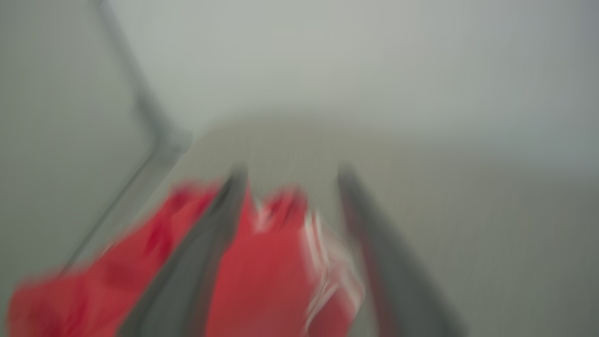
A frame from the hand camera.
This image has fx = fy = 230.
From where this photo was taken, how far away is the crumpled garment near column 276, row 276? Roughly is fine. 161 mm
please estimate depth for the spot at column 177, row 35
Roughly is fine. 496 mm
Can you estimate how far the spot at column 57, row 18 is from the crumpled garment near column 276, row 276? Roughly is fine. 575 mm
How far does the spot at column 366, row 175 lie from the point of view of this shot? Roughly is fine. 309 mm
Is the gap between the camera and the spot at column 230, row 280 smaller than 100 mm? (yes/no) no
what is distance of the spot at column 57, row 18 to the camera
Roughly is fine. 375 mm
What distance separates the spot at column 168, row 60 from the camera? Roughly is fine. 556 mm
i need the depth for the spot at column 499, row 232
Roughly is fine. 253 mm
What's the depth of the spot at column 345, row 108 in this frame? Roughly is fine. 490 mm
